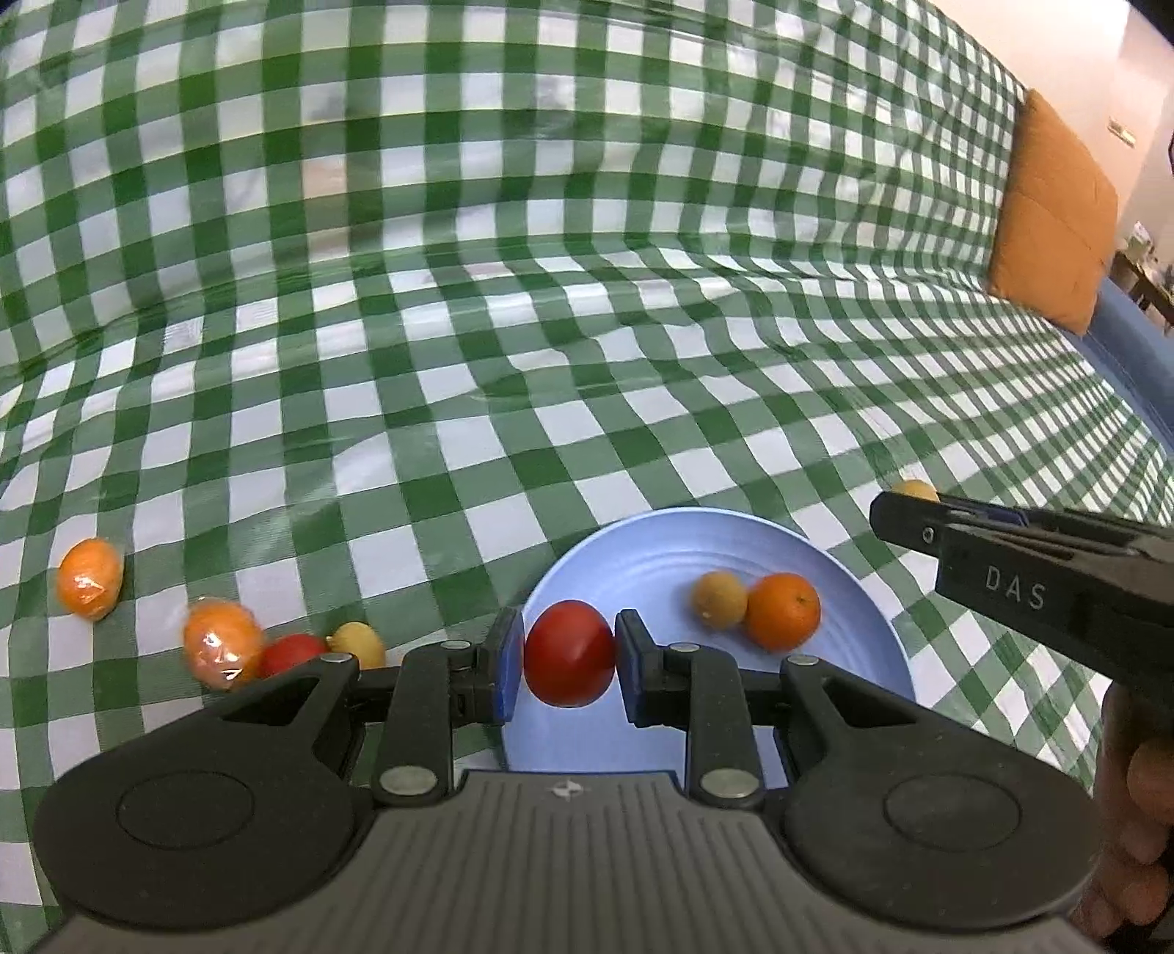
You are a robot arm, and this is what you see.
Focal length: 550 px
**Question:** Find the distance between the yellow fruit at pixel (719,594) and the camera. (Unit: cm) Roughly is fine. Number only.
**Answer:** 23

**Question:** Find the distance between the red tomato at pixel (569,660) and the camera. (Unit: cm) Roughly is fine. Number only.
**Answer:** 13

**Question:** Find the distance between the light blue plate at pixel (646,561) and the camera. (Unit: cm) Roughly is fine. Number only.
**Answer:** 25

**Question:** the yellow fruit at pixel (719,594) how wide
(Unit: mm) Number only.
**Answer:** 26

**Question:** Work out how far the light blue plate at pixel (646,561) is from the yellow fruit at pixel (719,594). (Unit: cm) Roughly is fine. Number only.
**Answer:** 4

